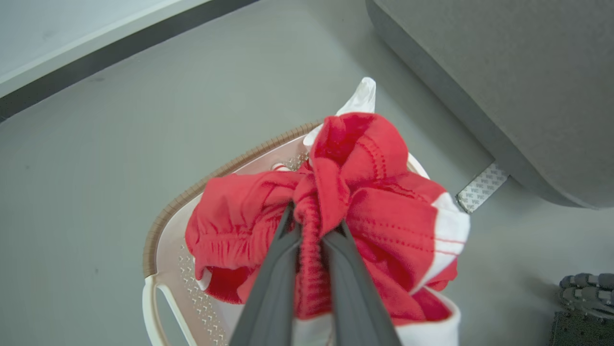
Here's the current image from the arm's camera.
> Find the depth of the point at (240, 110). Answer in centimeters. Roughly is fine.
46 centimeters from the camera.
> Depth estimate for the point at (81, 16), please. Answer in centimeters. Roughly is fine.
I'd say 38 centimeters.
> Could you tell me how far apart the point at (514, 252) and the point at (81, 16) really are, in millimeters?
Roughly 870 millimeters.
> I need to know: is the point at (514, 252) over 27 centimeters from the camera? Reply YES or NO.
YES
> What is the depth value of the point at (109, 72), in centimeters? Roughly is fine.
Its depth is about 47 centimeters.
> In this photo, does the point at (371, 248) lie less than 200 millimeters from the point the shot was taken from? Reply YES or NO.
YES
